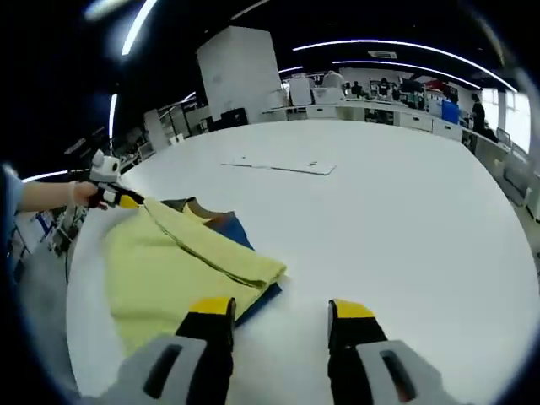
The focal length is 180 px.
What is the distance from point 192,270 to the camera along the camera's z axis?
16.8cm

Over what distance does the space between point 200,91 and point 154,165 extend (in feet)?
9.845

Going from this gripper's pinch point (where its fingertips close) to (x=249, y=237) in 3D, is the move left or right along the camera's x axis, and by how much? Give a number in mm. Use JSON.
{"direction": "left", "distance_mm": 46}

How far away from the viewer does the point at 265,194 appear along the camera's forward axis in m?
0.280

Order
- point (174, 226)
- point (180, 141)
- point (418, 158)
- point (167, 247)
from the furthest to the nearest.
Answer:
point (180, 141) > point (418, 158) > point (174, 226) > point (167, 247)

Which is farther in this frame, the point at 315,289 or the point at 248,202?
the point at 248,202

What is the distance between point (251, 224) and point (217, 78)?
3.377 m

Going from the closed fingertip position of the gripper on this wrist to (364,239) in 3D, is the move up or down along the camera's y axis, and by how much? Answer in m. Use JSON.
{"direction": "up", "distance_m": 0.031}

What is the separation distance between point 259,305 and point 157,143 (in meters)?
6.164

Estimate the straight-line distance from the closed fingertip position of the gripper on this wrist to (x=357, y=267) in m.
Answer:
0.064

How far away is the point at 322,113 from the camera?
189.7 centimetres

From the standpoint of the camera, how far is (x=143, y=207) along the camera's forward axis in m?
0.311

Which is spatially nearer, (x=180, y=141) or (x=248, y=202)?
(x=248, y=202)

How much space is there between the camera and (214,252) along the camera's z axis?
178 millimetres

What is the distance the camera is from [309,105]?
6.479 ft

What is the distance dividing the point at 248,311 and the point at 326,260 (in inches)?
3.36

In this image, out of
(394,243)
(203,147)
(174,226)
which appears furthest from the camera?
(203,147)

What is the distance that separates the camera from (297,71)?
4282 mm

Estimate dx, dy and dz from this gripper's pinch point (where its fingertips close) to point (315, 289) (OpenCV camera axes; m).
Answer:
(0.020, 0.007, 0.011)

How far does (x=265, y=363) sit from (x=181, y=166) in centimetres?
65.6

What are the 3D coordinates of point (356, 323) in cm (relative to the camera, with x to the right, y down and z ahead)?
(3.8, 5.3, 7.0)

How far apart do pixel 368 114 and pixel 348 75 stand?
7.120 feet

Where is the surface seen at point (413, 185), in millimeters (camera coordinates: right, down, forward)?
(223, -51, 232)

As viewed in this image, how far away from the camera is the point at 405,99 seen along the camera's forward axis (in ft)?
11.298

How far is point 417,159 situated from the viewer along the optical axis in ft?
1.016

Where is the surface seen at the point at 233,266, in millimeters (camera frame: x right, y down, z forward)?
(-43, 48, 161)

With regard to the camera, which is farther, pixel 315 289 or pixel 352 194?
pixel 352 194
